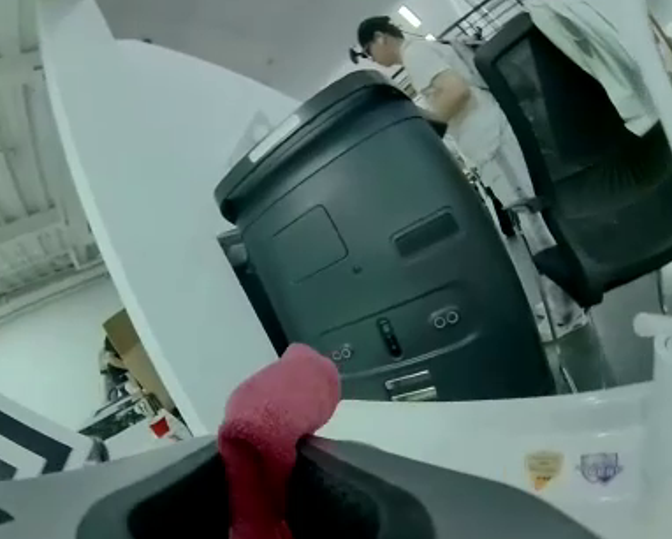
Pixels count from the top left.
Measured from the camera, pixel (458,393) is 53.8 centimetres away.
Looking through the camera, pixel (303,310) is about 62.4 centimetres away.
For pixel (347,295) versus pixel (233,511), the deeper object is pixel (347,295).
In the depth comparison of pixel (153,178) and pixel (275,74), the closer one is pixel (153,178).
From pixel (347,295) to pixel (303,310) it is 11.9 centimetres.
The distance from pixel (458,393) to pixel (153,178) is 85.8 centimetres.
